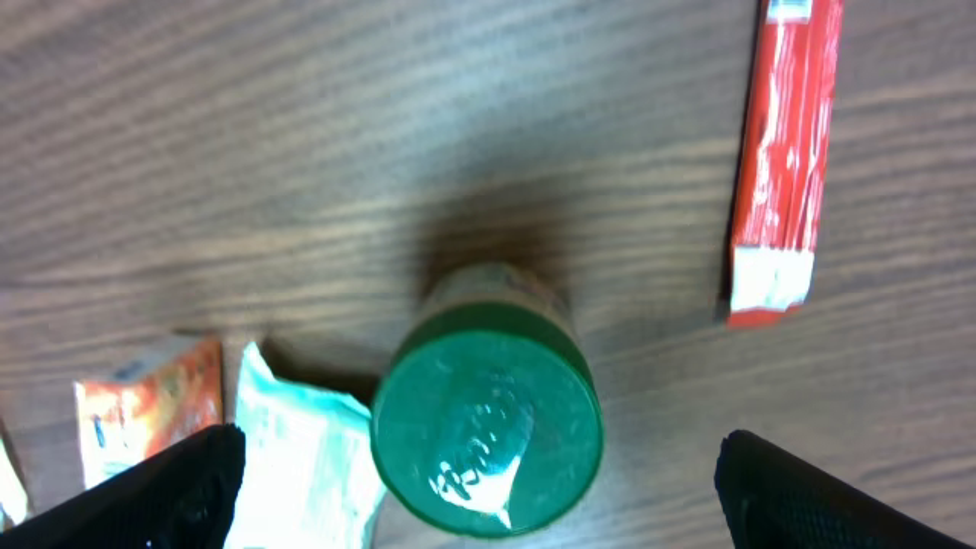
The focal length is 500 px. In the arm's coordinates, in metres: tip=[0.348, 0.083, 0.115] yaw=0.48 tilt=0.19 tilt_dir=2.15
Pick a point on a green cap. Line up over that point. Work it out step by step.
Green cap: pixel (485, 406)
Where the gripper would land: (486, 375)
Error right in the image ≈ 0.000 m
Error up in the image ≈ -0.008 m
Image right, in the arm's axes = (cos(yaw), sin(yaw)) = (cos(0.48), sin(0.48)) = (0.887, 0.462)
Image up, in the arm's axes = (-sin(yaw), cos(yaw)) = (-0.462, 0.887)
Move = error right × image right + error up × image up = 0.000 × (0.887, 0.462) + (-0.008) × (-0.462, 0.887) = (0.004, -0.007) m
Target = tip + move = (0.348, 0.083) + (0.004, -0.007) = (0.352, 0.076) m
Length of the move = √(0.004² + (-0.007)²) = 0.008 m
Lined up already (within 0.02 m)? 0.008 < 0.02, so yes
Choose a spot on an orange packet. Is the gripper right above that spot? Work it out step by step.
Orange packet: pixel (154, 403)
Where the gripper would land: (486, 375)
Error right in the image ≈ -0.124 m
Error up in the image ≈ -0.036 m
Image right, in the arm's axes = (cos(yaw), sin(yaw)) = (cos(0.48), sin(0.48)) = (0.887, 0.462)
Image up, in the arm's axes = (-sin(yaw), cos(yaw)) = (-0.462, 0.887)
Move = error right × image right + error up × image up = -0.124 × (0.887, 0.462) + (-0.036) × (-0.462, 0.887) = (-0.093, -0.089) m
Target = tip + move = (0.348, 0.083) + (-0.093, -0.089) = (0.255, -0.006) m
Length of the move = √((-0.093)² + (-0.089)²) = 0.129 m
Lined up (within 0.02 m)? 0.129 ≥ 0.02, so no
